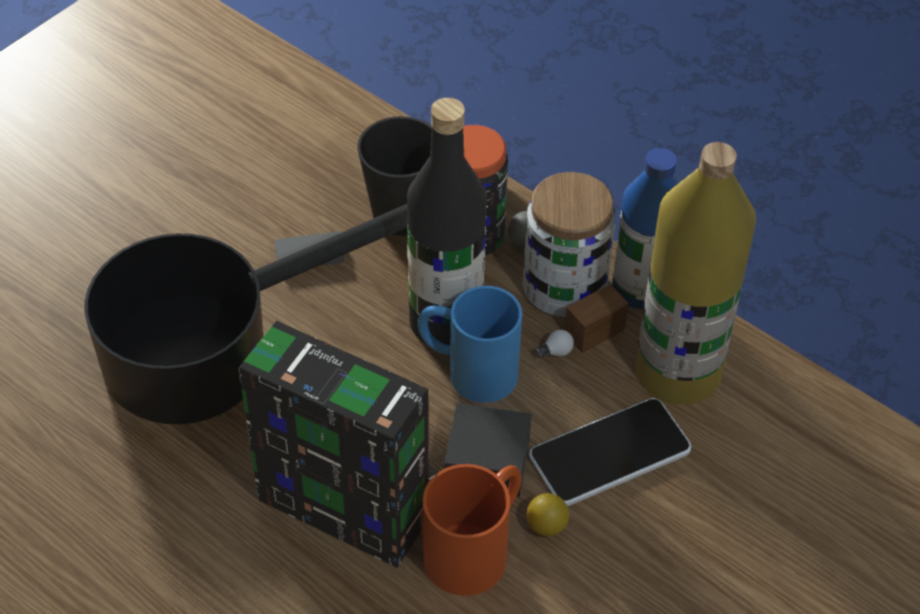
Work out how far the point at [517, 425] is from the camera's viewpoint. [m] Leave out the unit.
1.6
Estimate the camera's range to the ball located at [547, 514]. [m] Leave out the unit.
1.5
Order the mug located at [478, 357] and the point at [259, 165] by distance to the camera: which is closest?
mug located at [478, 357]
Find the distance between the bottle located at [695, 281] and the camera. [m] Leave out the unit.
1.5
